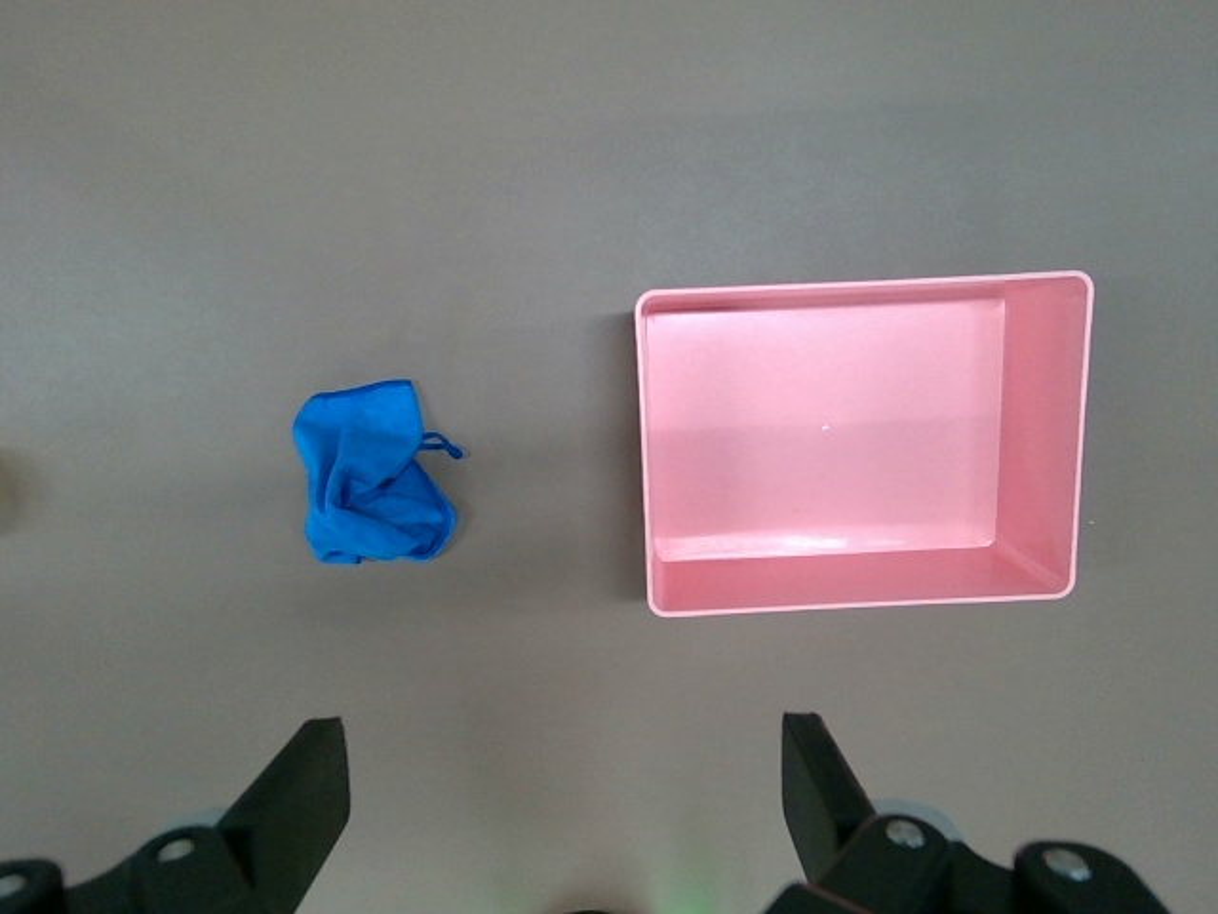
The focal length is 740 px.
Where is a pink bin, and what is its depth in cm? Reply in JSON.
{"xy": [861, 442], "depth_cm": 62.7}
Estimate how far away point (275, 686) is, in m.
0.678
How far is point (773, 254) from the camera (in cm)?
59.9
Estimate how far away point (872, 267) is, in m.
0.601
